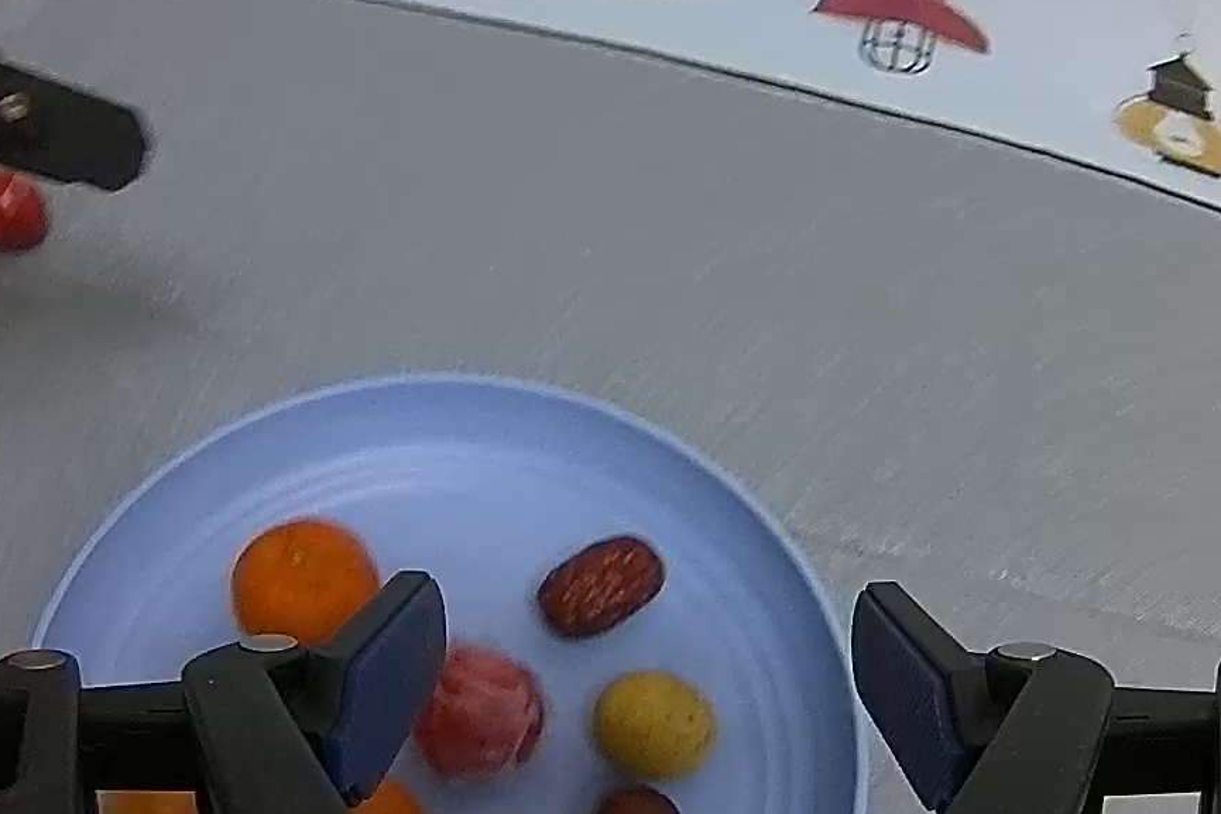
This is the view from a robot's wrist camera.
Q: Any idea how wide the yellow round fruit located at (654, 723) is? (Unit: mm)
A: Approximately 29mm.
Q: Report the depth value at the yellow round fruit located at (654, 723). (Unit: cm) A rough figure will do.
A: Estimated at 23cm.
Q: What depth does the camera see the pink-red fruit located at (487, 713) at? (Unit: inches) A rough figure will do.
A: Looks like 9in.
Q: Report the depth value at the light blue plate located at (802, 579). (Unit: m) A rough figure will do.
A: Looks like 0.25m.
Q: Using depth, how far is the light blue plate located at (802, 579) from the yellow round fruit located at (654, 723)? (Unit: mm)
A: ~51mm
